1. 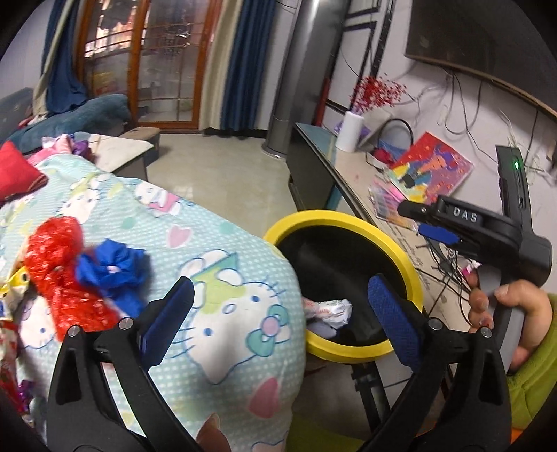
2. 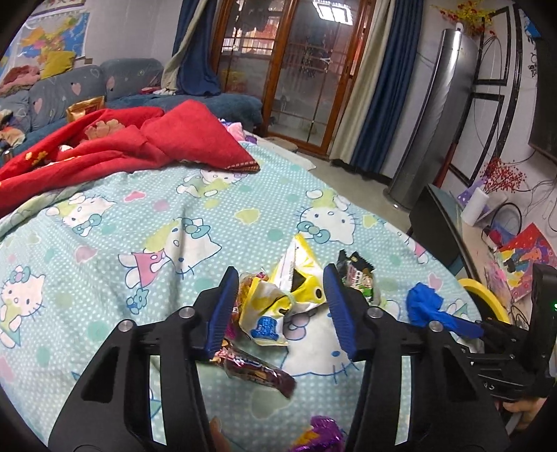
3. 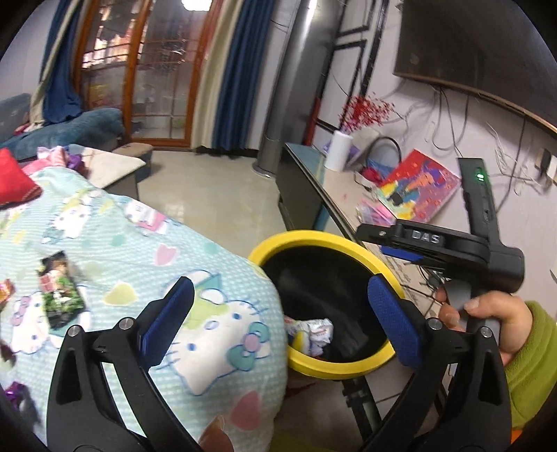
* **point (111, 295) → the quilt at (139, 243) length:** 78mm
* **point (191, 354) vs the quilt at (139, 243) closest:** Point (191, 354)
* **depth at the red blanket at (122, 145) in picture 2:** 280mm
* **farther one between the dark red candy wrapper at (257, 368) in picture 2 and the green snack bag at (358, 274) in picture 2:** The green snack bag
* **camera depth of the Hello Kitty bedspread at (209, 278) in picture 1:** 181mm
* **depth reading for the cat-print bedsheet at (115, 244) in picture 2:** 183mm
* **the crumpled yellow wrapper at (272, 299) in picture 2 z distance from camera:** 151mm
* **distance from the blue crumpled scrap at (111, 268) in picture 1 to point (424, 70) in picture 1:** 1247mm
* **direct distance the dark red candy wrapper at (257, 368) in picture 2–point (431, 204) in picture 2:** 1301mm
